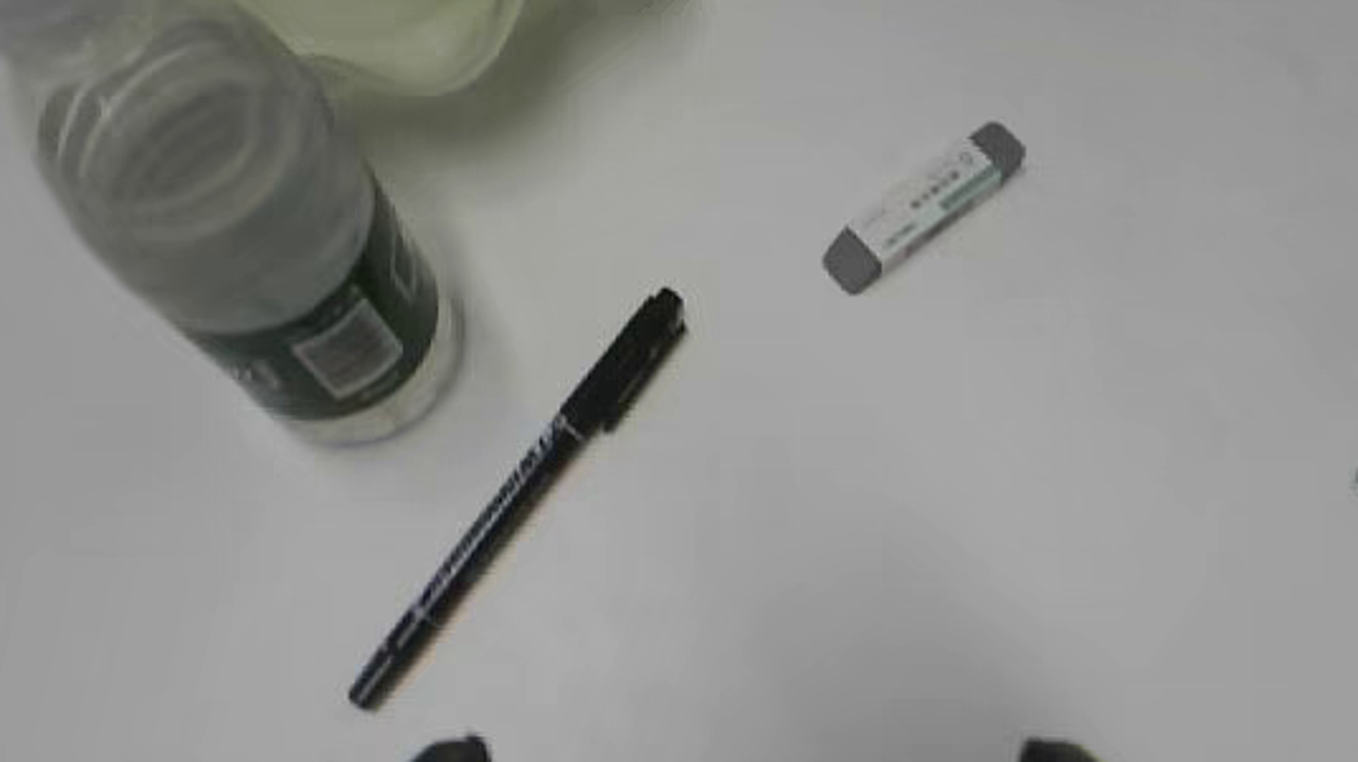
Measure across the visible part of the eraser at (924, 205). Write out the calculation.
Physical size ~ 6.7 cm
Edges: (831, 276), (1015, 137)
Size in the image = sqrt((1015 - 831)**2 + (276 - 137)**2) = 231 px
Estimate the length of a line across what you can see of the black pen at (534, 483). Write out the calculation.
Physical size ~ 14.1 cm
Edges: (357, 706), (680, 302)
Size in the image = sqrt((680 - 357)**2 + (706 - 302)**2) = 517 px
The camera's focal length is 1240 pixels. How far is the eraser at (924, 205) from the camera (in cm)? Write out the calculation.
Distance = focal length * physical size / size in the image = 1240 * 6.7 / 231 = 36.0 cm
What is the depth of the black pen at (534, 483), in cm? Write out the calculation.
Distance = focal length * physical size / size in the image = 1240 * 14.1 / 517 = 33.8 cm
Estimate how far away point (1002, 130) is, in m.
0.364
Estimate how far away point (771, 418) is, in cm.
35.2
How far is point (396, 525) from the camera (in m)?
0.349
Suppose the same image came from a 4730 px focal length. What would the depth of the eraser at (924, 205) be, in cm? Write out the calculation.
Distance = focal length * physical size / size in the image = 4730 * 6.7 / 231 = 137.2 cm
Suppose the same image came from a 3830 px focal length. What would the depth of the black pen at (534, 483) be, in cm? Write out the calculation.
Distance = focal length * physical size / size in the image = 3830 * 14.1 / 517 = 104.5 cm
